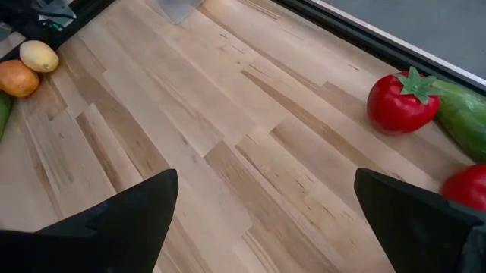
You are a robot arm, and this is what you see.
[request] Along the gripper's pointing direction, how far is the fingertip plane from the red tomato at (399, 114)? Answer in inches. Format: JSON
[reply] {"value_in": 6}
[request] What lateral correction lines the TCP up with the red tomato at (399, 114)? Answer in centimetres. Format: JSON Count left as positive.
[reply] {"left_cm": -15}
